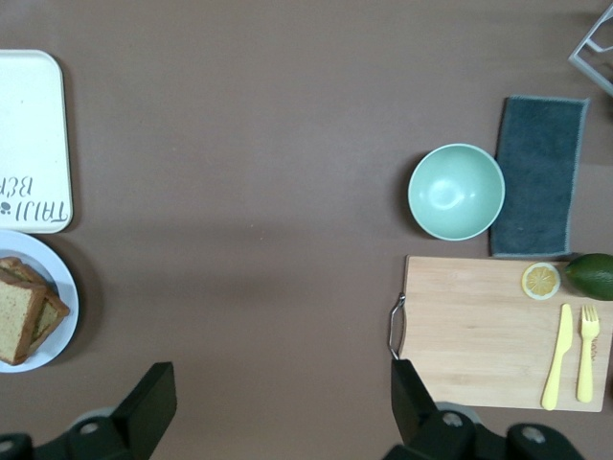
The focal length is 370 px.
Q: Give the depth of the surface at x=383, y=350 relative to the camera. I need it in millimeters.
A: 586
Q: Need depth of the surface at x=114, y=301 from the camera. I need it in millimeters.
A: 581
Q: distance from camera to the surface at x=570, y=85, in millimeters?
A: 544
